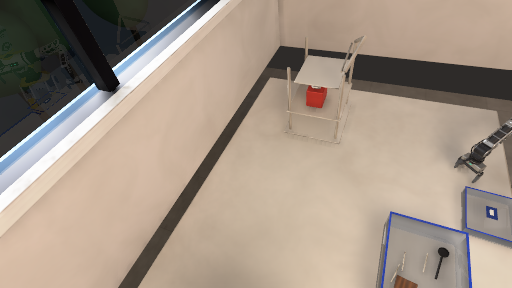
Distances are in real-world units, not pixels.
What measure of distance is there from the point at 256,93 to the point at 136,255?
2566mm

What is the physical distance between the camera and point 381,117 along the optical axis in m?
2.02

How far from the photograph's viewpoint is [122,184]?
1.29m

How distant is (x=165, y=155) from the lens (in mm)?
1536

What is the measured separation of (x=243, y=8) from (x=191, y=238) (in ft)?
5.14

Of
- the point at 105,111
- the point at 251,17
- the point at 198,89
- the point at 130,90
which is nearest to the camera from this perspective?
the point at 105,111

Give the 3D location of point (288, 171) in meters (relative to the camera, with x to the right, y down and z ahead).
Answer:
(0.208, 0.176, 1.788)

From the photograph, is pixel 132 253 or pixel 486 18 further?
pixel 486 18

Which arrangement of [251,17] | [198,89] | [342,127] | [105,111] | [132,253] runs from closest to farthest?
[105,111], [132,253], [198,89], [342,127], [251,17]

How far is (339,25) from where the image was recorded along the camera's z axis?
2473mm

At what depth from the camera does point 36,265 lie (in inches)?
39.36

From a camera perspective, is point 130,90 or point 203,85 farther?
point 203,85

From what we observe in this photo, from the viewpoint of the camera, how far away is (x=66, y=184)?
1037 mm

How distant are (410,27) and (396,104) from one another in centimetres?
70.1

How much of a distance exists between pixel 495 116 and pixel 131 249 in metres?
2.43

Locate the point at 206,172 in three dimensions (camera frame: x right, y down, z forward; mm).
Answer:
(-506, 291, 2854)

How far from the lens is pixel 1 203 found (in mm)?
794

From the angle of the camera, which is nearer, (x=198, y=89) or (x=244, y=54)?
(x=198, y=89)

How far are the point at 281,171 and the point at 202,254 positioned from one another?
2.237ft

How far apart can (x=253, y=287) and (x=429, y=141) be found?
1.43 metres

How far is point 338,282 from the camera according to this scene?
4.342 ft

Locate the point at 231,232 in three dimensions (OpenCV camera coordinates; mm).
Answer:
(-136, 492, 1553)

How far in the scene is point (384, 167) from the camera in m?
1.73
